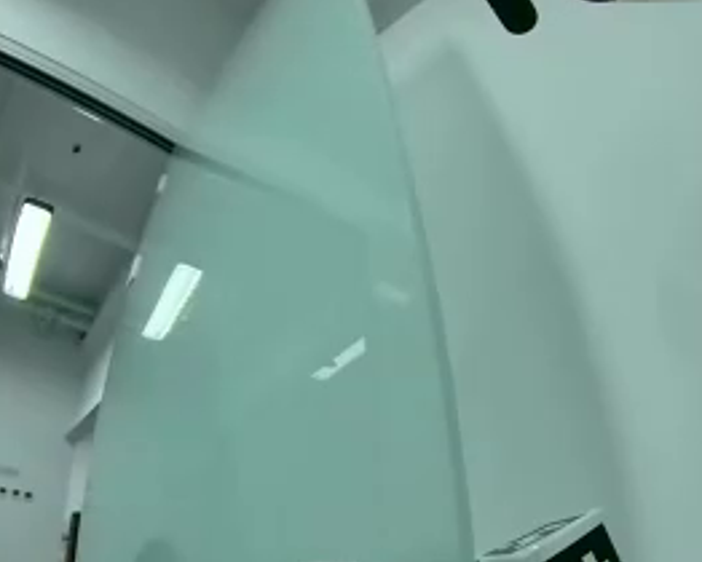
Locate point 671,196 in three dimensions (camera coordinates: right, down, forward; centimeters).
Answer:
(39.7, -12.2, 44.5)

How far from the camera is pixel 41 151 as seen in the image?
2.540m

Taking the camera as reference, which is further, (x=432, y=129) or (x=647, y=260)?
(x=432, y=129)

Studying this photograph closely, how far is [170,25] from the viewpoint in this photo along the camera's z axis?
1.603 meters

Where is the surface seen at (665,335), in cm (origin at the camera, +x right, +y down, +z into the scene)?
(34.3, 4.5, 38.1)

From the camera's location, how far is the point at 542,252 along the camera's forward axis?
1.754 feet

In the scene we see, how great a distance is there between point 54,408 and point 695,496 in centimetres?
458.8

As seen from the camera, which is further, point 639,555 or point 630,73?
point 630,73

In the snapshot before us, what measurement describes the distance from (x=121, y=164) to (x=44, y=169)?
0.615 metres

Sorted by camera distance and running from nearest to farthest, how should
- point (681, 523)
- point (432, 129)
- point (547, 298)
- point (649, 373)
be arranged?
point (681, 523) → point (649, 373) → point (547, 298) → point (432, 129)

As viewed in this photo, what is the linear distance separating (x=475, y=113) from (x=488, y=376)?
0.513m

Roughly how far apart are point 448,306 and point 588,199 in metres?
0.248

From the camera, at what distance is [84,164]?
8.995ft

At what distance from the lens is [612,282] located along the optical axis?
0.449 metres

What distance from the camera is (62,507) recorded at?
9.475 ft

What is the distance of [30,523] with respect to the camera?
2.591 m

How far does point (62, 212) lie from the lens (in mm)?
2907

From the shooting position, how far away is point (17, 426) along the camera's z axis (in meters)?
2.943

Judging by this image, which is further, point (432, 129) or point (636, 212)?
point (432, 129)

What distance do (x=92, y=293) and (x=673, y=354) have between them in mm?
4389

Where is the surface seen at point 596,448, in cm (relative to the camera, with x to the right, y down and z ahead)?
(26.9, 16.9, 37.5)

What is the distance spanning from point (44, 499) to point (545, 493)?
4.274 m

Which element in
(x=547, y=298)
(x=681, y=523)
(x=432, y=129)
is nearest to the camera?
(x=681, y=523)
